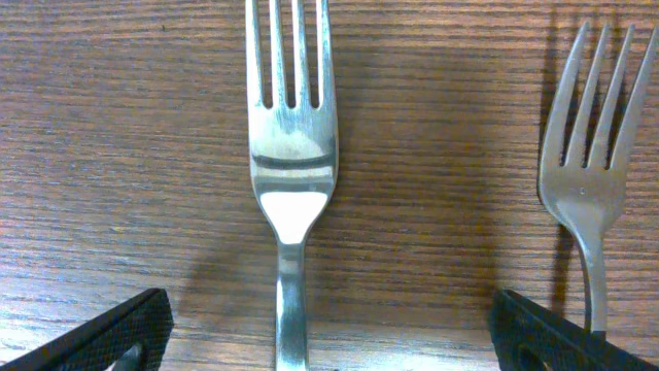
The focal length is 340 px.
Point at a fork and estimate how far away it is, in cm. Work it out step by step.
Location: (582, 189)
Opposite edges: (539, 166), (625, 181)
Size in the image = sqrt((625 - 539)**2 + (181 - 166)**2) = 87 px
Actual size ~ 2.5 cm
Depth = focal length * actual size / size in the image = 340 * 2.5 / 87 = 9.8 cm
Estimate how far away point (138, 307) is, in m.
0.081
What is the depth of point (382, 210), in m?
0.101
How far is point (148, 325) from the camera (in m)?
0.085
